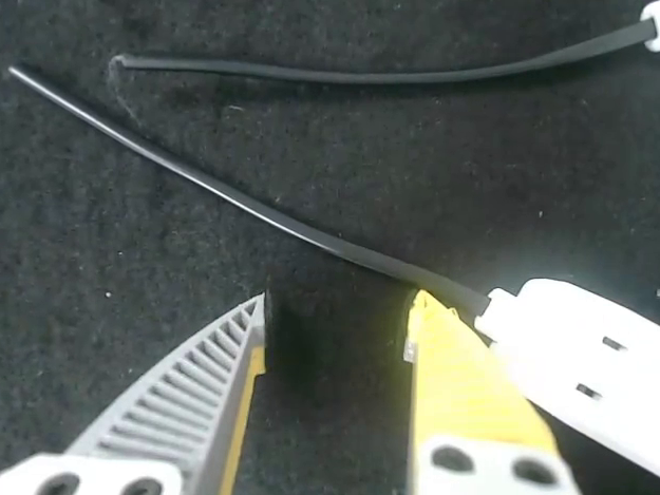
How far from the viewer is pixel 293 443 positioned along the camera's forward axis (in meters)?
0.126

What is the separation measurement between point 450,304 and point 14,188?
0.116 metres

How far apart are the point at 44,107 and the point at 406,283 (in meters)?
0.104

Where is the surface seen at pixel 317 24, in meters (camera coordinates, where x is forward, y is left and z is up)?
(0.124, 0.003, 0.058)

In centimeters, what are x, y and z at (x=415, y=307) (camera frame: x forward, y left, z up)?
(11.4, -2.0, -1.4)

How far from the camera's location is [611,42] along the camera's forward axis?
12.4 cm

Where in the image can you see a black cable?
[259,210]

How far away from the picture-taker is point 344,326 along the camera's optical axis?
126 mm

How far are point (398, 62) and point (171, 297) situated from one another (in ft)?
0.278

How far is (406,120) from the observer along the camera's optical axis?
0.125 m

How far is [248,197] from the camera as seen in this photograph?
12.4 centimetres

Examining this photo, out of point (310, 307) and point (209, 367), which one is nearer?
point (209, 367)

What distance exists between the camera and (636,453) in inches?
4.27

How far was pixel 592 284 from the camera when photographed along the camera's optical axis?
126 millimetres

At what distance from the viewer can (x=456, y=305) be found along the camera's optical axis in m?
0.124

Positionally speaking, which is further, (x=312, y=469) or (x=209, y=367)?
(x=312, y=469)

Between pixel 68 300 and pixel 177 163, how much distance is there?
1.79 inches
